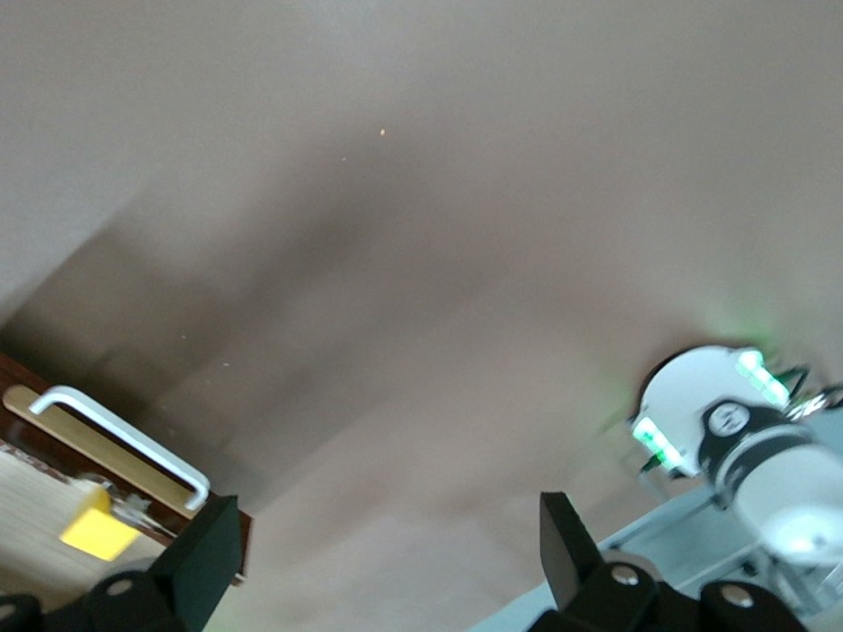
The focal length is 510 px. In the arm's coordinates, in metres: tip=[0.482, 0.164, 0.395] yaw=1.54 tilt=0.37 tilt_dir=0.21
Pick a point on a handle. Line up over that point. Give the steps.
Handle: pixel (125, 432)
Spot straight below the gripper: (371, 197)
Offset right in the picture ≈ -0.222 m
Offset up in the picture ≈ -0.156 m
Picture right, in the arm's axes = (cos(yaw), sin(yaw)) = (cos(1.54), sin(1.54)) = (0.031, 1.000)
Picture up, in the arm's axes = (-sin(yaw), cos(yaw)) = (-1.000, 0.031)
Move = offset right · picture right + offset up · picture up = -0.222 · (0.031, 1.000) + (-0.156) · (-1.000, 0.031) = (0.149, -0.227) m
New position = tip + move = (0.482, 0.164) + (0.149, -0.227) = (0.631, -0.063) m
Length of the move = √(0.149² + (-0.227)²) = 0.272 m
Already lined up (within 0.02 m)? 0.272 ≥ 0.02, so no
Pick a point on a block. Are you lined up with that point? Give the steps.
Block: pixel (99, 528)
Spot straight below the gripper: (371, 197)
Offset right in the picture ≈ -0.260 m
Offset up in the picture ≈ -0.243 m
Picture right, in the arm's axes = (cos(yaw), sin(yaw)) = (cos(1.54), sin(1.54)) = (0.031, 1.000)
Picture up, in the arm's axes = (-sin(yaw), cos(yaw)) = (-1.000, 0.031)
Move = offset right · picture right + offset up · picture up = -0.260 · (0.031, 1.000) + (-0.243) · (-1.000, 0.031) = (0.235, -0.268) m
New position = tip + move = (0.482, 0.164) + (0.235, -0.268) = (0.717, -0.104) m
Length of the move = √(0.235² + (-0.268)²) = 0.356 m
Lined up (within 0.02 m)? 0.356 ≥ 0.02, so no
